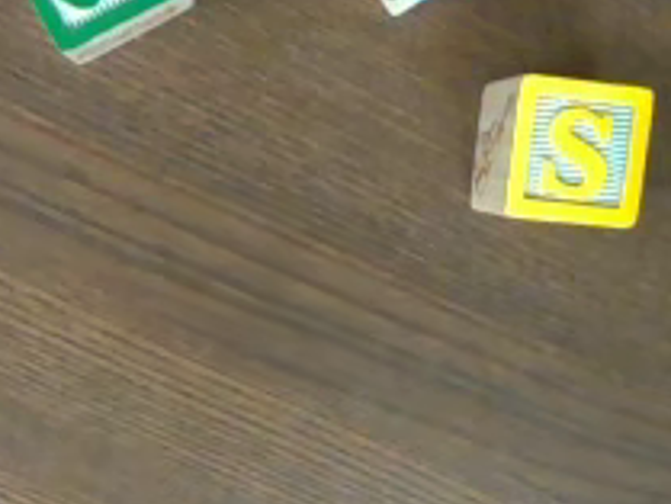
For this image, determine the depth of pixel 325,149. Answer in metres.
0.250 m
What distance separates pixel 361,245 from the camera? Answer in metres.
0.253 m
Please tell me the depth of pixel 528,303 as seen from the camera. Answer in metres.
0.260 m
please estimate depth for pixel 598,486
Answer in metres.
0.266 m
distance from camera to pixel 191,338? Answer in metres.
0.251 m
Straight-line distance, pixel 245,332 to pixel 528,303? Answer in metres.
0.070 m
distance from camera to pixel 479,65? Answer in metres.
0.253 m
